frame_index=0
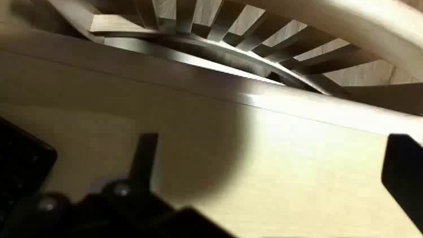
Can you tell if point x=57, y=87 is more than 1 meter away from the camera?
nope
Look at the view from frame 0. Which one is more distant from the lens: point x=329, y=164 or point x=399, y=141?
point x=329, y=164
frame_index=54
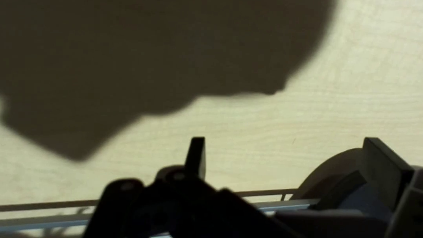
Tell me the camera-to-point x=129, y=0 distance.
0.192 meters
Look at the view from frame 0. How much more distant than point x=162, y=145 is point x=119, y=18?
0.176 meters
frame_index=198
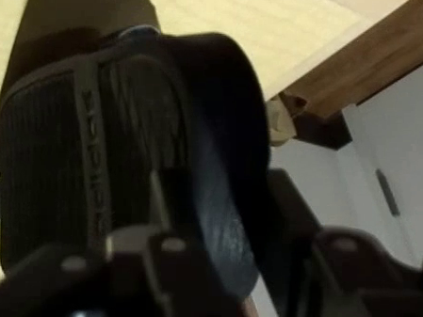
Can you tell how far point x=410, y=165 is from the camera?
2.014 meters
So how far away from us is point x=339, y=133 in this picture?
2.213 meters
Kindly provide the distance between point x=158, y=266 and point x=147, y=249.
0.007 meters
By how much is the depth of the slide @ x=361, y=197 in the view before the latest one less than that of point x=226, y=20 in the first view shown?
0.164 meters
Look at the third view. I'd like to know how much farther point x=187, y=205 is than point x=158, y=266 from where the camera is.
0.028 meters
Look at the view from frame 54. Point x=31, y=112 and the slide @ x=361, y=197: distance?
0.308 meters
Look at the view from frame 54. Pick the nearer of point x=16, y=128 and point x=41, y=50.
point x=41, y=50
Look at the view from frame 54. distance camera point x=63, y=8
0.190 meters
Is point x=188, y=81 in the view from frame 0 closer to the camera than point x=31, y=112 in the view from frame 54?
nope
